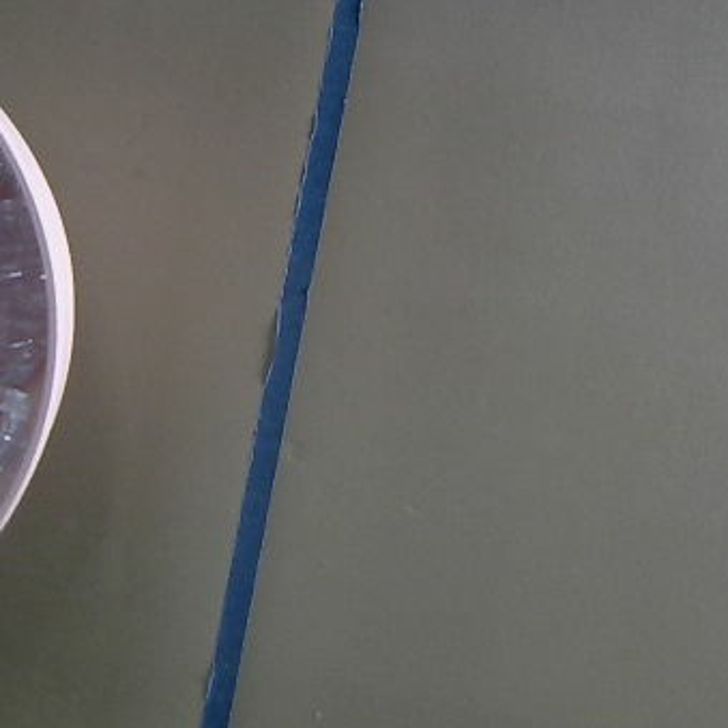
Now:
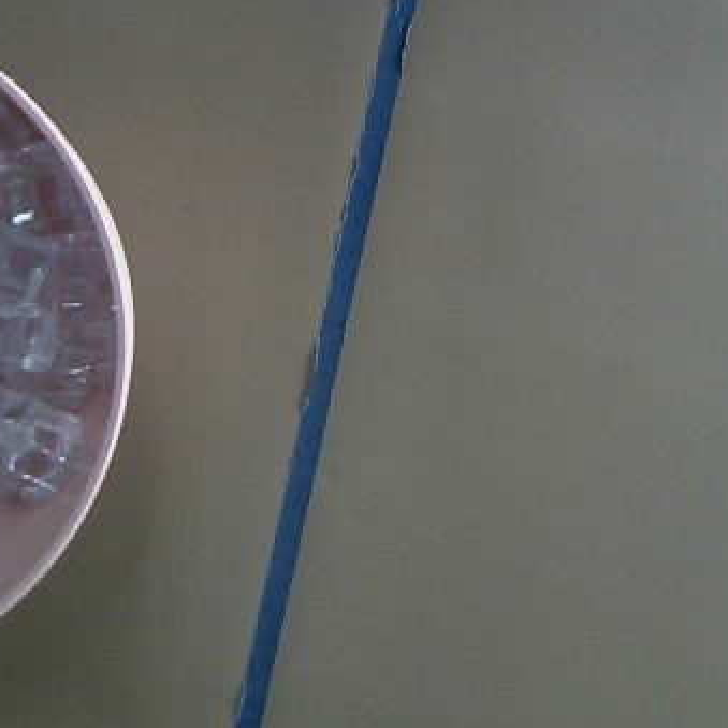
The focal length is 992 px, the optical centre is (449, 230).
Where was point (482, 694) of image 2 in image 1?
[459, 669]
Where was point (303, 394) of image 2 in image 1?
[266, 364]
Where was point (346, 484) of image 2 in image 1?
[313, 456]
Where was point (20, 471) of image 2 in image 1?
out of view
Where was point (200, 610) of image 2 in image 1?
[165, 590]
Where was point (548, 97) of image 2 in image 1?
[516, 48]
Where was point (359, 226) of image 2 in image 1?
[319, 188]
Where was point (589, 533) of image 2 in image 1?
[567, 502]
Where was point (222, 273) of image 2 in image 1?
[176, 240]
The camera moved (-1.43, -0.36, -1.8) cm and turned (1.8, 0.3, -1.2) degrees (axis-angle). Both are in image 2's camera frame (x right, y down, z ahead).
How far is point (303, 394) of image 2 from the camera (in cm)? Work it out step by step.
In image 1: (266, 364)
Lens distortion: small
Without the rotation = (266, 364) rotated by (-1.8, -0.3, 1.2) degrees = (257, 392)
Shift in x = 257 - 303 = -46 px
Pixels from centre = 257 - 449 = -192 px
Depth = (focal length × move right - pixels from centre × move ahead) / shift = (992 × (-1.43) - (-192) × (-1.8)) / (-46) = (-1418.56 - 345.6) / (-46) = -1764.16 / (-46) = 38.4 cm
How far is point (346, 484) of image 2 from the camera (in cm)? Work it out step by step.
In image 1: (313, 456)
Lens distortion: small
Without the rotation = (313, 456) rotated by (-1.8, -0.3, 1.2) degrees = (302, 486)
Shift in x = 302 - 346 = -44 px
Pixels from centre = 302 - 449 = -147 px
Depth = (focal length × move right - pixels from centre × move ahead) / shift = (992 × (-1.43) - (-147) × (-1.8)) / (-44) = (-1418.56 - 264.6) / (-44) = -1683.16 / (-44) = 38.3 cm
